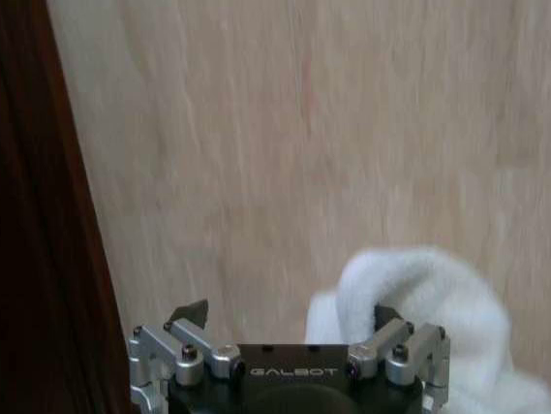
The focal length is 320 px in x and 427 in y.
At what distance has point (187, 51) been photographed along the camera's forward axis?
0.972ft

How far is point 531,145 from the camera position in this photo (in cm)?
27.3

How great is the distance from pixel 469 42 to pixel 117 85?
0.33 m

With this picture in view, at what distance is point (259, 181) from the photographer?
313mm

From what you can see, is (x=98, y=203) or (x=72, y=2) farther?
(x=98, y=203)

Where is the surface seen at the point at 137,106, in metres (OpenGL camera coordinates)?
(-0.142, 0.078, -0.316)

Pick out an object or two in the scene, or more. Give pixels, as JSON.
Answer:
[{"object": "towel", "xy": [429, 302]}]

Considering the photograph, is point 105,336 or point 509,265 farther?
point 105,336

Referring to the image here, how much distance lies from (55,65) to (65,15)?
3.9 centimetres

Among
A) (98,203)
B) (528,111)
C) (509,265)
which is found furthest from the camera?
(98,203)

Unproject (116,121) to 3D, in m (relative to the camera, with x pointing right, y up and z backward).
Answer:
(-0.168, 0.068, -0.323)

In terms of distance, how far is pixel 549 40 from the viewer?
0.26 m

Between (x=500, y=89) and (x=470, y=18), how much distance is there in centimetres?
5.2

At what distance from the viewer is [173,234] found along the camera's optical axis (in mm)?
341

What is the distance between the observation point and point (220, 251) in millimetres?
336

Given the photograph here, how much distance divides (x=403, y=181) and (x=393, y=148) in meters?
0.03

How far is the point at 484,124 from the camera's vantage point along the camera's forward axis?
0.27 metres

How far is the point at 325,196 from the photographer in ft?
1.01
